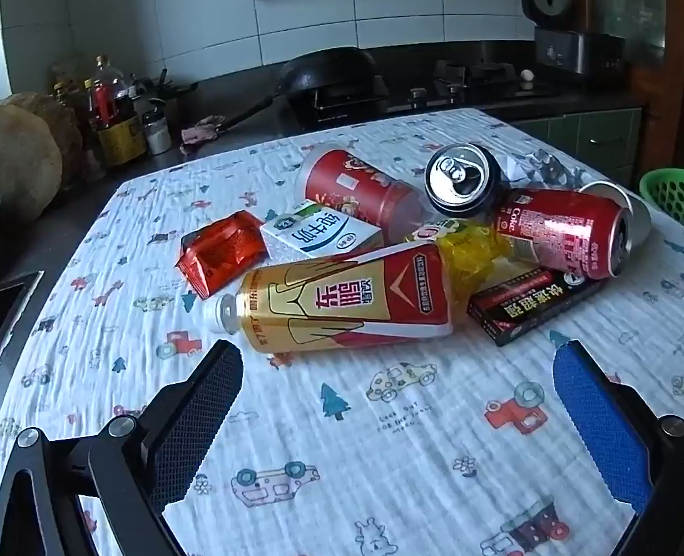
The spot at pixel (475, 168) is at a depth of 28 cm.
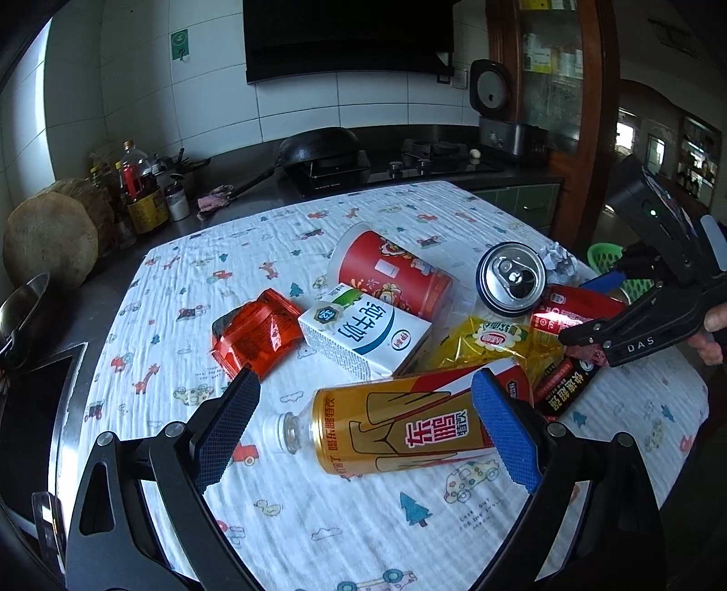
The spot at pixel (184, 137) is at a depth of 80 cm.
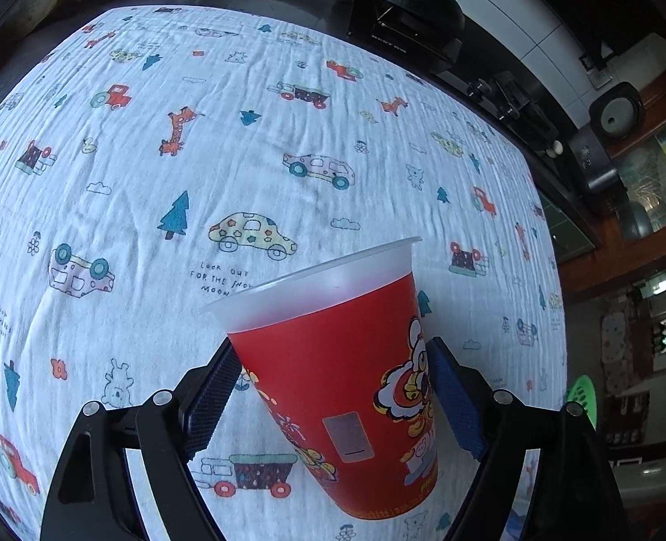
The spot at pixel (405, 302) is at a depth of 9 cm.
